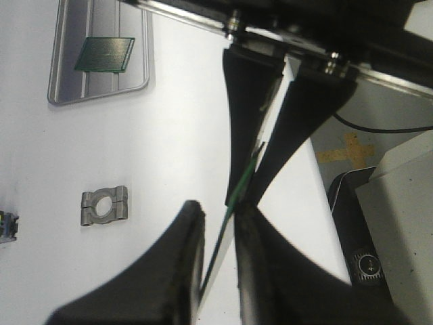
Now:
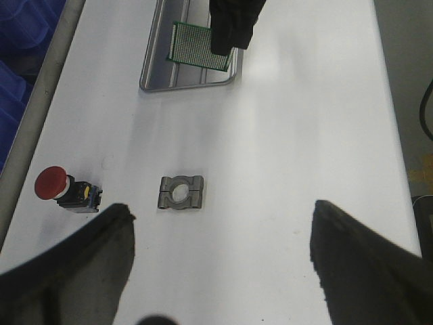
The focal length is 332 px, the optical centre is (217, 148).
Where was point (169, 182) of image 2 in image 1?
[90, 197]
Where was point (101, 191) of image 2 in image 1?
[17, 217]
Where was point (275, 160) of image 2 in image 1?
[196, 159]
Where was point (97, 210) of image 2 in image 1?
[15, 239]
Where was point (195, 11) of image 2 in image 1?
[100, 17]
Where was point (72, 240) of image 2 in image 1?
on the gripper
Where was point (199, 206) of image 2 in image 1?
[125, 217]
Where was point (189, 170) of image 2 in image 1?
[111, 182]
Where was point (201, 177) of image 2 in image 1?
[124, 186]
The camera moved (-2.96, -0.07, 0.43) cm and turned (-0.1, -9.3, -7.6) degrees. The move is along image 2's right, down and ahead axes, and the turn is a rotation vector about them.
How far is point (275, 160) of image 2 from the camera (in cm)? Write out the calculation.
In image 1: (196, 159)
Lens distortion: small
With the camera's turn undone = (196, 159) rotated by (0.1, 9.3, 7.6) degrees = (249, 159)
Parallax in x = 249 - 275 = -26 px
Pixels from centre = 249 - 217 = 32 px
Depth = (focal length * move right - pixels from centre * move ahead) / parallax = (332 * (-2.96) - 32 * 0.43) / (-26) = (-982.72 - 13.76) / (-26) = -996.48 / (-26) = 38.3 cm
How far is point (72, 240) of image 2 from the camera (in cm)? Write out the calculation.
In image 1: it moves with the camera, so can't triangulate
Depth: about 8.7 cm
